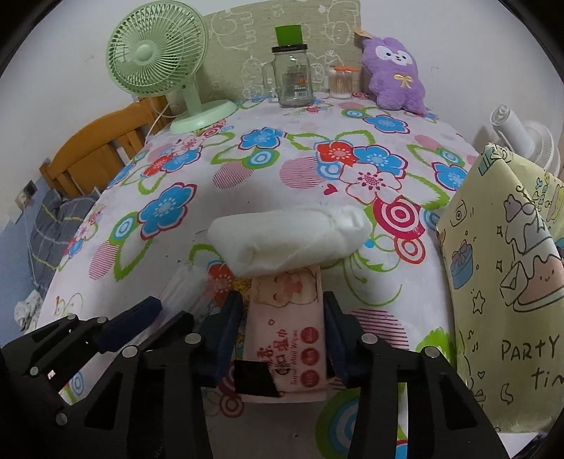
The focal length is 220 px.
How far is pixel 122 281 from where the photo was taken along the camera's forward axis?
17.6cm

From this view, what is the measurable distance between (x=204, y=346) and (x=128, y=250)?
7.62 inches

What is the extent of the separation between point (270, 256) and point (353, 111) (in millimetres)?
382

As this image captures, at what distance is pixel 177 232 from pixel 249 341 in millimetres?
151

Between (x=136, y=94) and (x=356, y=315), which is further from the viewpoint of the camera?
(x=136, y=94)

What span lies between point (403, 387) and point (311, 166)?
9.10 inches

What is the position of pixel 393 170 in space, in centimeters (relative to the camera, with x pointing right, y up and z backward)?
(13.3, 8.4, -22.0)

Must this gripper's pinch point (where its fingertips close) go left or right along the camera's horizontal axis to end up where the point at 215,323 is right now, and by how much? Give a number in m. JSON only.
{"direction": "left", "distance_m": 0.030}

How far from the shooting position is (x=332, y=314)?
97 mm

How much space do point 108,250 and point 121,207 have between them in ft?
0.29

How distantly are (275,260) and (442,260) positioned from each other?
14.0 cm

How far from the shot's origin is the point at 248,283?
6.11 inches

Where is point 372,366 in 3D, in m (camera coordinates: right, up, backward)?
(0.032, -0.043, -0.062)

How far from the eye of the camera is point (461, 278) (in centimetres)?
10.5

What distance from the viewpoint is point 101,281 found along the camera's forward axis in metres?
0.18

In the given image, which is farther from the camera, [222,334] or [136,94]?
[136,94]

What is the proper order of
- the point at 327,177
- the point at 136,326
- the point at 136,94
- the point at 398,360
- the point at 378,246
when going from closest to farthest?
the point at 398,360 < the point at 136,326 < the point at 378,246 < the point at 327,177 < the point at 136,94

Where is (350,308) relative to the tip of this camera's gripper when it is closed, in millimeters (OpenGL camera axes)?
(46, -8, -7)

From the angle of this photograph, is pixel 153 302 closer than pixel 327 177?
Yes

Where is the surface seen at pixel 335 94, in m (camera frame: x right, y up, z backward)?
(0.130, 0.344, -0.411)

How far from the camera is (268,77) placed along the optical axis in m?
0.45

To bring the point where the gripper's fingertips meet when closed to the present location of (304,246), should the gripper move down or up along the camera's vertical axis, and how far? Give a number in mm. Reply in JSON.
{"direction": "up", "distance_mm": 34}

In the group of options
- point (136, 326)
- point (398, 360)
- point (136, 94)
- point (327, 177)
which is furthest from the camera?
point (136, 94)

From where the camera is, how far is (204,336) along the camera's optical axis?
8.2cm

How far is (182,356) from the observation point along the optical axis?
0.07m

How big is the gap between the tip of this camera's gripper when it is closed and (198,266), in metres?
0.09

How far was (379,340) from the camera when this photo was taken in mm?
75
